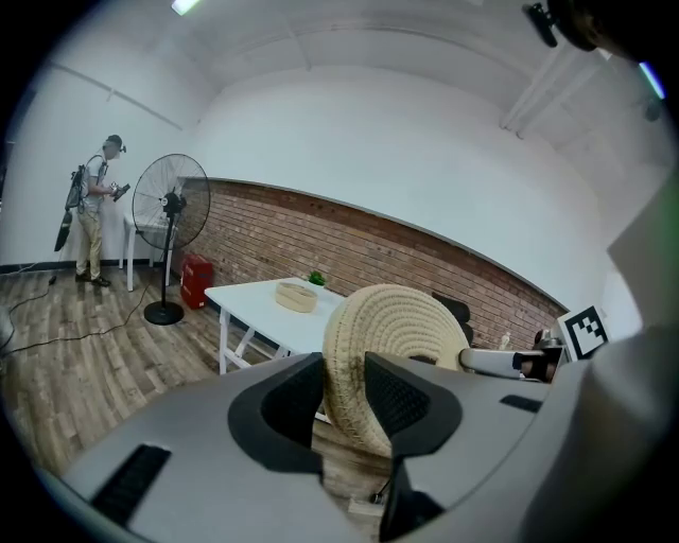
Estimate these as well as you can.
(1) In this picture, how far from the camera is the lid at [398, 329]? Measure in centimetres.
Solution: ~14.0 centimetres
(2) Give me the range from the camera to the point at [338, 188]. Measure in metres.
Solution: ~1.101 metres
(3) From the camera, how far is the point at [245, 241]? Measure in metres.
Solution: ~1.426 metres
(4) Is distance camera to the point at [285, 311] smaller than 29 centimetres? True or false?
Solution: false
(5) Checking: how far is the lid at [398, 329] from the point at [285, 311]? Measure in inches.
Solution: ~25.2 inches
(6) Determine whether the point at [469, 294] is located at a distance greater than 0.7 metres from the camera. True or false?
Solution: true
